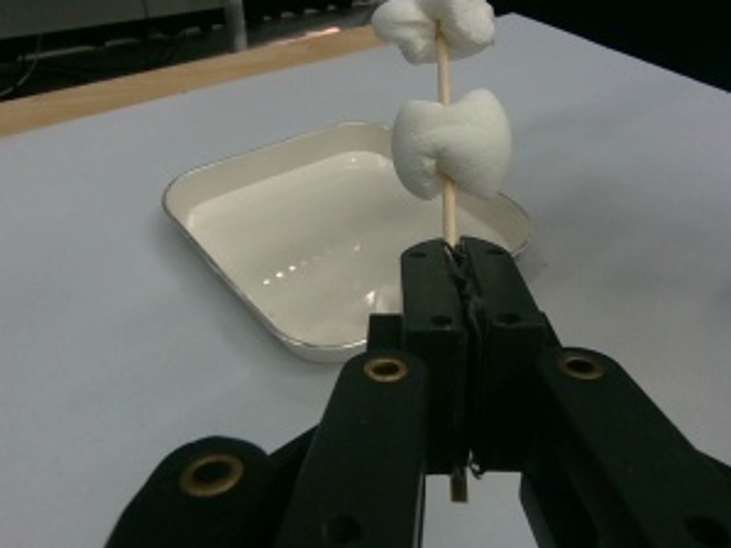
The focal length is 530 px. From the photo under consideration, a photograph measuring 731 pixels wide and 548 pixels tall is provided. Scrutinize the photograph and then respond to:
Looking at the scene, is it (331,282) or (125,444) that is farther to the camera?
(331,282)

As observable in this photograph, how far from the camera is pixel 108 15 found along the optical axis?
62.59 inches

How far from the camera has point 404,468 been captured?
2.15 inches

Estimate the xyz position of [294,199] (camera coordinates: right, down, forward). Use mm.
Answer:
(-40, -43, 307)

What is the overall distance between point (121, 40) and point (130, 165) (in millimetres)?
1969

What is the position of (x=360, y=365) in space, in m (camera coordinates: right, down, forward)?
(-0.001, 0.012, 0.073)

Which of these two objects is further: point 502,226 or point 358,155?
point 358,155

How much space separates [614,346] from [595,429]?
20.0cm

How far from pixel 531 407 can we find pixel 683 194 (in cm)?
32.7

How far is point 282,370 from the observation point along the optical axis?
223 millimetres

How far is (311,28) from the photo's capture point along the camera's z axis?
2301 millimetres

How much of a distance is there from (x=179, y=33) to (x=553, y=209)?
2.139 meters

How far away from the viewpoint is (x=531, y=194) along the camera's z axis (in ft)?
1.069

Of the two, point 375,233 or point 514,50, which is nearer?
point 375,233

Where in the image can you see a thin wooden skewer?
(446, 199)

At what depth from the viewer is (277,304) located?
246 millimetres

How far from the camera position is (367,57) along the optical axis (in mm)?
475

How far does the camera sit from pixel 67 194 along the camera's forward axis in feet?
1.004
